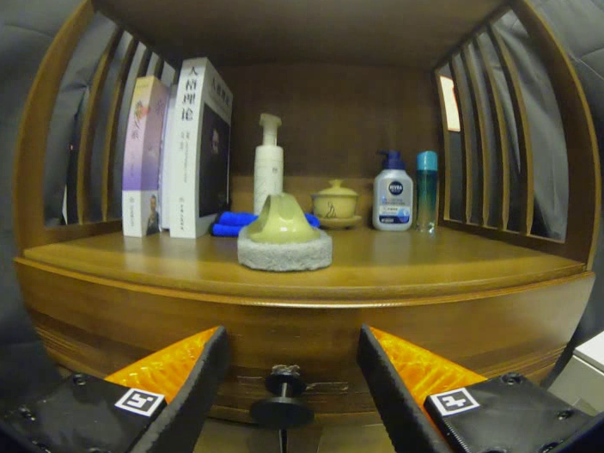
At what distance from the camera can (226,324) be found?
15.4 centimetres

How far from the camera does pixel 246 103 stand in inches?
19.06

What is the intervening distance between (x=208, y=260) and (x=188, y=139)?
0.184 meters

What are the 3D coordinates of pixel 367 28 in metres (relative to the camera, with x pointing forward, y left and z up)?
(0.331, -0.105, 0.359)

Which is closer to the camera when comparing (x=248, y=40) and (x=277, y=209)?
(x=277, y=209)

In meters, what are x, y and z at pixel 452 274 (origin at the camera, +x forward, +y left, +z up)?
(0.182, -0.109, -0.041)

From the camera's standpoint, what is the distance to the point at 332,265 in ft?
0.713

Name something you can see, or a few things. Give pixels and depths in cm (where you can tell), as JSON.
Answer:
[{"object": "white pump bottle", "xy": [268, 162], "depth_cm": 39.4}, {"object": "slim teal bottle", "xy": [426, 189], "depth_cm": 41.3}, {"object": "blue cap", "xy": [393, 162], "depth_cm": 40.6}, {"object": "small lidded cup", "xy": [335, 205], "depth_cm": 40.8}, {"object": "blue cloth", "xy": [235, 223]}, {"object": "closed drawer", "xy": [293, 344], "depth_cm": 15.4}]

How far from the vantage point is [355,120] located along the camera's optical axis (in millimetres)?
484

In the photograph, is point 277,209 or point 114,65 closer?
point 277,209

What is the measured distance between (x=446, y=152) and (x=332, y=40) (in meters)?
0.309

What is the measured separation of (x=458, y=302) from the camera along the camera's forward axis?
15.2 centimetres

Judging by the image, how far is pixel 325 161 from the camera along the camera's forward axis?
1.624 ft

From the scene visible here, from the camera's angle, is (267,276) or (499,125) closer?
(267,276)

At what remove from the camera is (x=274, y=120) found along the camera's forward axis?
0.397 m

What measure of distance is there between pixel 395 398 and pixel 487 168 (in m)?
0.381

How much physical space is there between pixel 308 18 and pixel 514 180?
1.284 ft

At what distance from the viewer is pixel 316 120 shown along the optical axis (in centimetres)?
48.7
